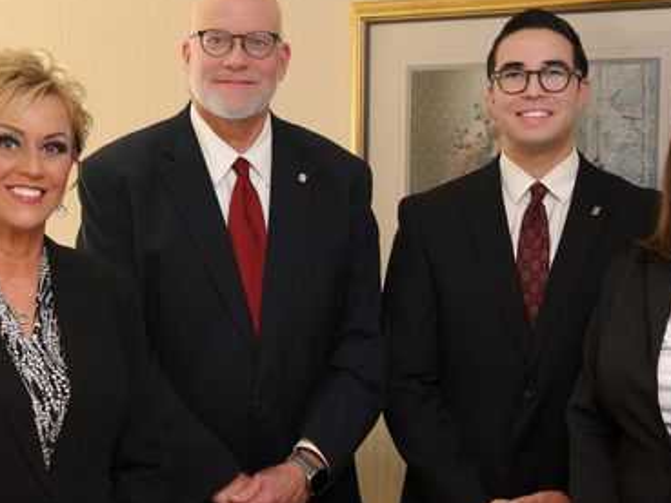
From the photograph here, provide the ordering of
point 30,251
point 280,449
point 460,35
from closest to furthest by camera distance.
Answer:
point 30,251 < point 280,449 < point 460,35

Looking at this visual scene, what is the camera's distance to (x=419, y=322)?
2683 mm

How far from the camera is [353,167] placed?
2.80 m

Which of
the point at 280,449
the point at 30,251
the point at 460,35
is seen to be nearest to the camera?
the point at 30,251

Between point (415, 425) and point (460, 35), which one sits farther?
point (460, 35)

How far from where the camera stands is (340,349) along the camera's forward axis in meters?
2.66

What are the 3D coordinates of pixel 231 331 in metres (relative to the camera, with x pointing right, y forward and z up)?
(-0.22, 2.57, -0.17)

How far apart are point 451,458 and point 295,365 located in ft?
1.29

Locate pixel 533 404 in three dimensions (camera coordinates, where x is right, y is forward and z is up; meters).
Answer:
(0.43, 2.56, -0.33)

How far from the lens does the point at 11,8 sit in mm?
3854

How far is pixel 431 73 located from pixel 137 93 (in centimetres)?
95

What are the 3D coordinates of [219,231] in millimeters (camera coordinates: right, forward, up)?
(-252, 2612, 43)

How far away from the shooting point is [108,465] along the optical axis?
7.21 ft

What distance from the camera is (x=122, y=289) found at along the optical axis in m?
2.29

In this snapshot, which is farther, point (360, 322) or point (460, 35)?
point (460, 35)

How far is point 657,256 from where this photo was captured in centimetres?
233

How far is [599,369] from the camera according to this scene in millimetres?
2289

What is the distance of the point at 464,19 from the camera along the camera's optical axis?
3316mm

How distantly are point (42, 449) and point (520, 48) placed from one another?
4.44 feet

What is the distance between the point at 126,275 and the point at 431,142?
129 centimetres

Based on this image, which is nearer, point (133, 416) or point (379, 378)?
point (133, 416)

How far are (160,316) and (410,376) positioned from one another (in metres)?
0.57

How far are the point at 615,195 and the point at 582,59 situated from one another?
32 centimetres
